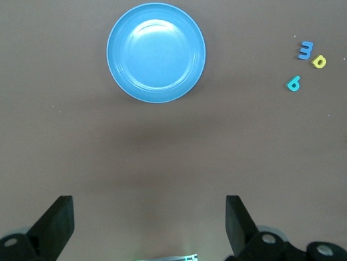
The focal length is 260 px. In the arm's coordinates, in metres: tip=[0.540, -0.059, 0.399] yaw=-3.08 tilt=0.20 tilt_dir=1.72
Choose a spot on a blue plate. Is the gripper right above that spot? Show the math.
Blue plate: pixel (156, 52)
Spot straight below the gripper: (158, 79)
Error right in the picture ≈ -0.002 m
Error up in the picture ≈ 0.057 m
Picture right, in the arm's axes = (cos(yaw), sin(yaw)) = (cos(-3.08), sin(-3.08)) = (-0.998, -0.062)
Picture up, in the arm's axes = (-sin(yaw), cos(yaw)) = (0.062, -0.998)
Move = error right × picture right + error up × picture up = -0.002 × (-0.998, -0.062) + 0.057 × (0.062, -0.998) = (0.006, -0.057) m
Target = tip + move = (0.540, -0.059) + (0.006, -0.057) = (0.546, -0.116) m
Length of the move = √(0.006² + (-0.057)²) = 0.057 m
Lined up (within 0.02 m)? 0.057 ≥ 0.02, so no
